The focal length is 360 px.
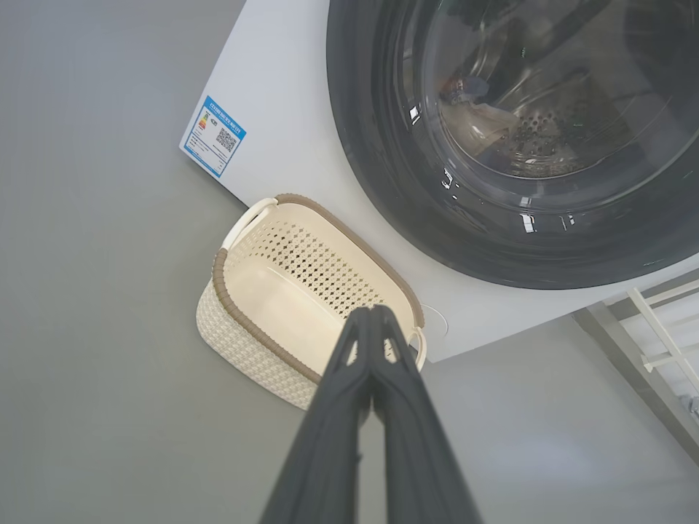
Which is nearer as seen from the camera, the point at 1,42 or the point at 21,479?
the point at 21,479

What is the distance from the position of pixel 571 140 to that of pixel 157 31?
714mm

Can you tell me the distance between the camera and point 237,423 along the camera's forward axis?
1.406ft

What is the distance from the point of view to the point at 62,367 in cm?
35.8

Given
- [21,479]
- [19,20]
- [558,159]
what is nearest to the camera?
[21,479]

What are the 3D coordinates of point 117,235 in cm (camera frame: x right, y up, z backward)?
(-27.9, 3.2, -44.7)

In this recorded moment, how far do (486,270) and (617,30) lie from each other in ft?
0.908

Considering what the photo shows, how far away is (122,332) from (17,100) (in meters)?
0.320

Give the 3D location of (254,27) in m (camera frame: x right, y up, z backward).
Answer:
(-0.105, 0.259, -0.392)

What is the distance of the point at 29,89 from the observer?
45.8 centimetres

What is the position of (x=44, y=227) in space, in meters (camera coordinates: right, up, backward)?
(-0.331, 0.038, -0.403)

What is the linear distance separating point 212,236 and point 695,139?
0.578m

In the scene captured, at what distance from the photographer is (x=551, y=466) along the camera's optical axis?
0.788 meters

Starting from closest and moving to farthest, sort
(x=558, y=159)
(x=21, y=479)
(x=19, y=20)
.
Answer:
(x=21, y=479)
(x=558, y=159)
(x=19, y=20)

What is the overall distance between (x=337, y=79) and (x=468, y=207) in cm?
20.4

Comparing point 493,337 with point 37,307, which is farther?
point 493,337

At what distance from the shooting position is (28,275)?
37.4cm

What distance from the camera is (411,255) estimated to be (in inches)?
20.49

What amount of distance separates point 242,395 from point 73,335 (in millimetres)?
188

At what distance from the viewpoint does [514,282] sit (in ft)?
1.420

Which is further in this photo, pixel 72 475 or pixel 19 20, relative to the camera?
pixel 19 20

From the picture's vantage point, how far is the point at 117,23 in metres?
0.599

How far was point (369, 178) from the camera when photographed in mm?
424
